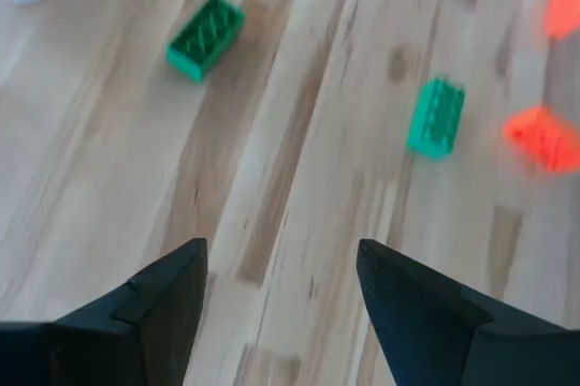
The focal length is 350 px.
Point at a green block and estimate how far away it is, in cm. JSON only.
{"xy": [201, 43], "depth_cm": 25.9}
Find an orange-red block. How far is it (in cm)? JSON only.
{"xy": [547, 137], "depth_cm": 30.3}
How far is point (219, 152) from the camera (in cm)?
26.8
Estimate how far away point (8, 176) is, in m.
0.235
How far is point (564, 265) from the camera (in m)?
0.312
